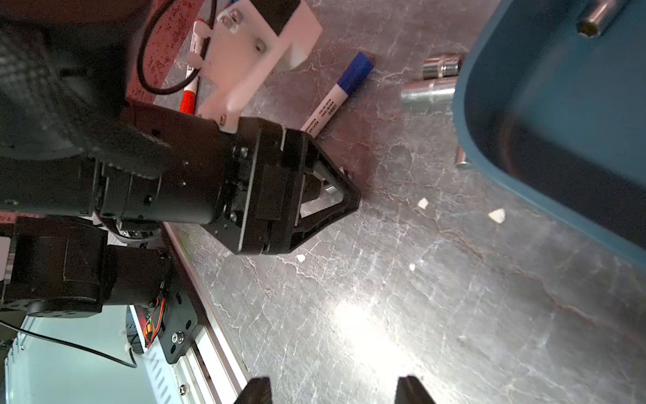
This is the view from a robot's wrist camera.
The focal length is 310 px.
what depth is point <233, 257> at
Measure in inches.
~12.9 in
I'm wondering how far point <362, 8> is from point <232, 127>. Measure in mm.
~201 mm
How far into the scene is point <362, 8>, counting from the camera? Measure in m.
~0.302 m
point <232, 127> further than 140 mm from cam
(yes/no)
Yes
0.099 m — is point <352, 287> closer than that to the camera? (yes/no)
No
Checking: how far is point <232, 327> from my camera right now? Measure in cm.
~30.6 cm
